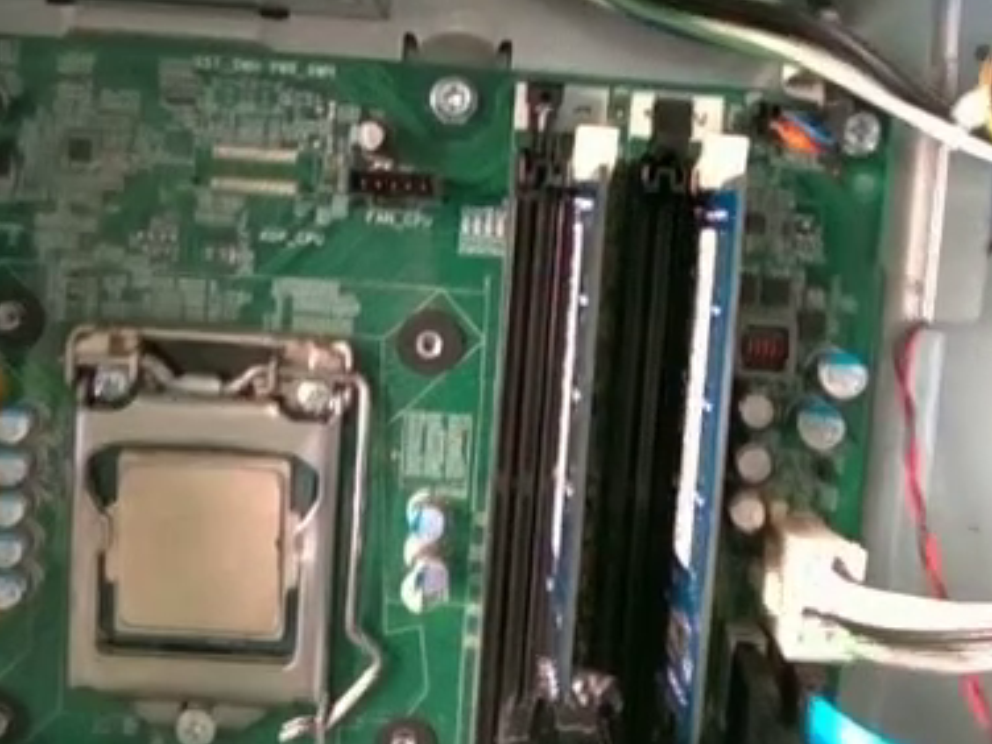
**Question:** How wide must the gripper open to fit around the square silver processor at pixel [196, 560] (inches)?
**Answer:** 1.2in.

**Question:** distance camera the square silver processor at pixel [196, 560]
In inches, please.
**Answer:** 7.3in.

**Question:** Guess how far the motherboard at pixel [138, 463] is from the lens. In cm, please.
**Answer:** 18.4cm.

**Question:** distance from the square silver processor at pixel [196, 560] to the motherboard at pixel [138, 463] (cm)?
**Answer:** 2.0cm.

